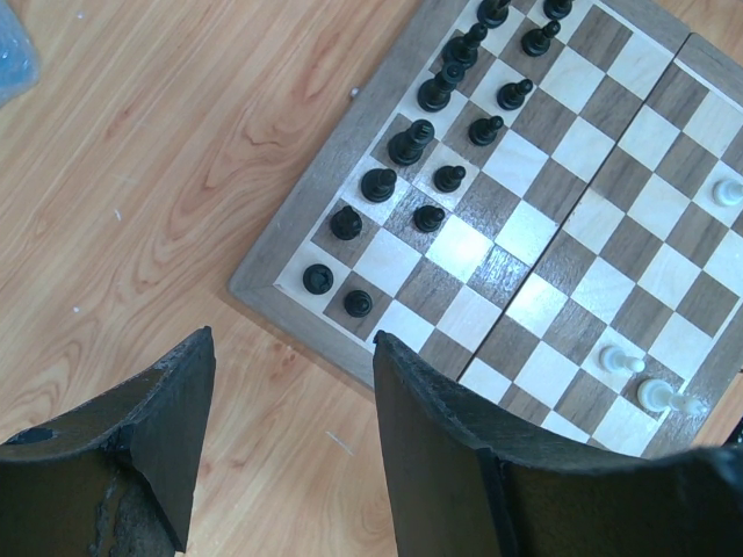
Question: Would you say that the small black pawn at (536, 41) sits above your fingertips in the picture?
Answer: yes

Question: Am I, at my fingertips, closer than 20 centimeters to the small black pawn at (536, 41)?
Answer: no

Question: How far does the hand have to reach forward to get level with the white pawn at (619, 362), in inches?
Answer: approx. 2.7 inches

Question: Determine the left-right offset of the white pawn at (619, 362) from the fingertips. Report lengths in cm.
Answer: right 18.9 centimeters

